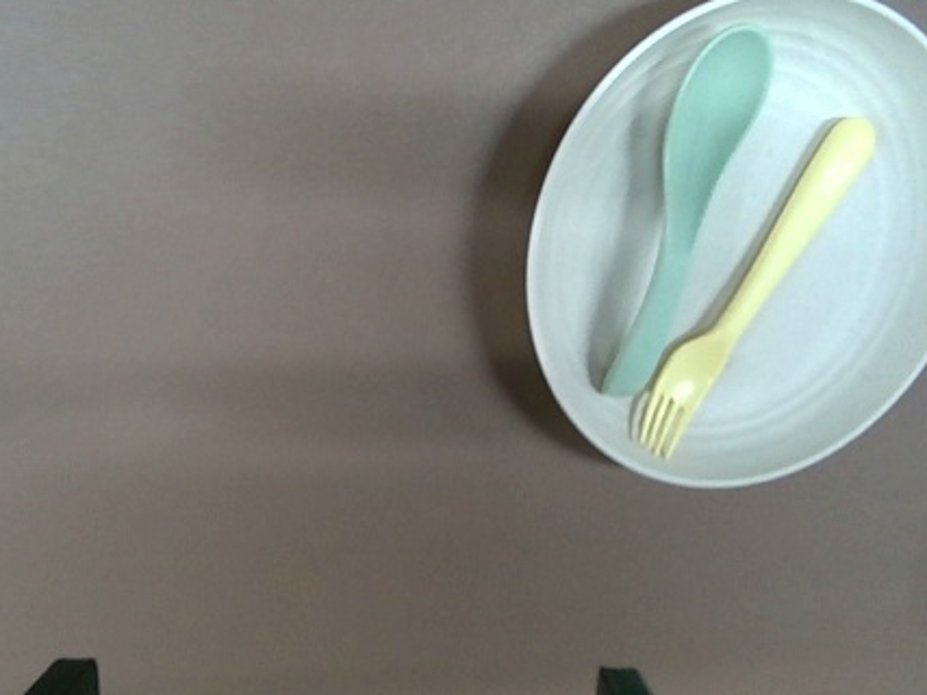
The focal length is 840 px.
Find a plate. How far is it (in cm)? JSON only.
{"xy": [865, 305], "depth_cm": 37.6}
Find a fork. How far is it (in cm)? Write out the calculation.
Location: (682, 385)
Endpoints: (643, 445), (862, 117)
Span in pixels = sqrt((862 - 643)**2 + (445 - 117)**2) = 394 px
Actual span ~ 16.2 cm
Distance from the camera = focal length * actual span / span in pixels = 840 * 16.2 / 394 = 34.5 cm
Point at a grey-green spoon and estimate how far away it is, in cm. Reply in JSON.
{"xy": [726, 83], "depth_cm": 31.6}
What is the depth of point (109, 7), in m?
0.281
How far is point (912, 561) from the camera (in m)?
0.437
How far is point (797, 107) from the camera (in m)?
0.343
